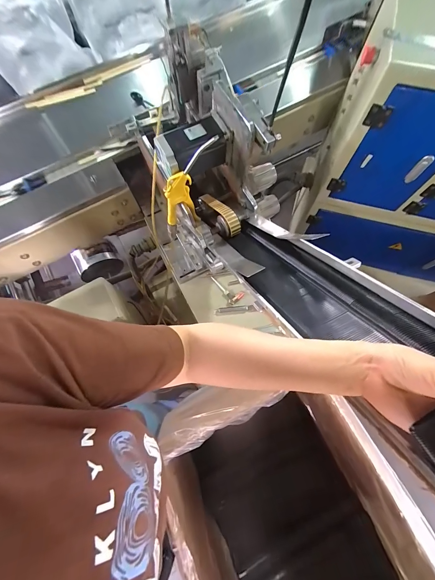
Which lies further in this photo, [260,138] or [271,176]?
[271,176]

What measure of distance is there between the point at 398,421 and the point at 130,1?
1775 mm

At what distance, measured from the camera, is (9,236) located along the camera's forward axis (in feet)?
2.356

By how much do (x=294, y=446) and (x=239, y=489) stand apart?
17.7 centimetres

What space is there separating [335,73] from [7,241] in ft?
4.113

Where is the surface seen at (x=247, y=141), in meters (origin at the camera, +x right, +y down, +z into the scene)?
(0.059, -0.284, 0.504)

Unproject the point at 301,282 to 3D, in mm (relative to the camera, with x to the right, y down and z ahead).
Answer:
(146, -11, 445)

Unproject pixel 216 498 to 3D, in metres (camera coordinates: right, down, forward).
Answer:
(-0.001, 0.528, 0.642)

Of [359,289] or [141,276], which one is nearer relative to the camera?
[359,289]

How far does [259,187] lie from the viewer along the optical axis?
70.1cm

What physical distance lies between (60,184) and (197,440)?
772mm

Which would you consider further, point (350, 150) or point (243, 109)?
point (350, 150)

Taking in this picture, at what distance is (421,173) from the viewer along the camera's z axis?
69.8cm

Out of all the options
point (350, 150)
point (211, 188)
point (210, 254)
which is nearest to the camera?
point (210, 254)

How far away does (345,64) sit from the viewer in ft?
3.204

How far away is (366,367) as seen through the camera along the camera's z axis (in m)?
0.247

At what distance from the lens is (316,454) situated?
0.651m

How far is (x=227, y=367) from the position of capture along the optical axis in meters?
0.304

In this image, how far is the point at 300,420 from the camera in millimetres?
657

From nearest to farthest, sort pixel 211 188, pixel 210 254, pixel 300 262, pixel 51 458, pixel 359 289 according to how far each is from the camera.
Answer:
pixel 51 458 < pixel 359 289 < pixel 300 262 < pixel 210 254 < pixel 211 188

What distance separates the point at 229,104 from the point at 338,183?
462mm

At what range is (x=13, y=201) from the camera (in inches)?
29.06

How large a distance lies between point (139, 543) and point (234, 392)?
330 millimetres
